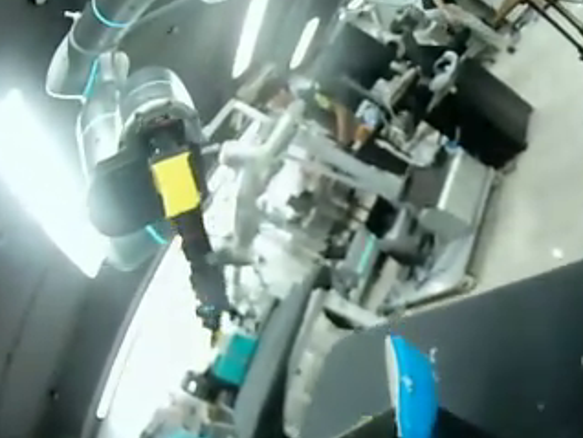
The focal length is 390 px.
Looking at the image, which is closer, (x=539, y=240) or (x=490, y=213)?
(x=539, y=240)

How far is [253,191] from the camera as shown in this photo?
1.462 metres

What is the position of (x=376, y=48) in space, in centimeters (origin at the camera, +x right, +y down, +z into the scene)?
(39.6, -93.3, 193.1)

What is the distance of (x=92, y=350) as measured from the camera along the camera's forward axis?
15.629ft

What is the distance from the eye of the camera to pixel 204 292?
11.75 inches

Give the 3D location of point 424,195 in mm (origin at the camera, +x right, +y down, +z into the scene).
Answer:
(657, -127, 1858)

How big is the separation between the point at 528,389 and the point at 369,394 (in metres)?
0.243

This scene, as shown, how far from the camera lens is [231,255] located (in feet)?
4.838

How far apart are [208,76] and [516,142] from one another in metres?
3.572

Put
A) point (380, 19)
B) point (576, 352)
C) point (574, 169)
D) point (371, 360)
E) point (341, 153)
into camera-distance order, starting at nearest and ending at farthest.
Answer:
point (576, 352), point (371, 360), point (574, 169), point (341, 153), point (380, 19)

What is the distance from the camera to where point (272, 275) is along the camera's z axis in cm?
457.5

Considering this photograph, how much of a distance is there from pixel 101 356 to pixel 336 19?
228.41 inches

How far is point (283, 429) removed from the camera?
3.636 feet

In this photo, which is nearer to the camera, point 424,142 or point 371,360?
point 371,360

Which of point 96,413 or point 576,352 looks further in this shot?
point 96,413

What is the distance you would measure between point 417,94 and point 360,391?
7.044 feet

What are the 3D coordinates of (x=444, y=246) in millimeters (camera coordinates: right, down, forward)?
(822, 142, 1971)

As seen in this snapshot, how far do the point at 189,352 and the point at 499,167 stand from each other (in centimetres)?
456.4

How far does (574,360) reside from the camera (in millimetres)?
154

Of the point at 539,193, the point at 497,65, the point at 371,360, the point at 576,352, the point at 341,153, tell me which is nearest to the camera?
the point at 576,352

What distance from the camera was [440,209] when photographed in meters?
1.783

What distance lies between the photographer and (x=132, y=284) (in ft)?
17.104

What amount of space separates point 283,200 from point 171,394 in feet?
9.919
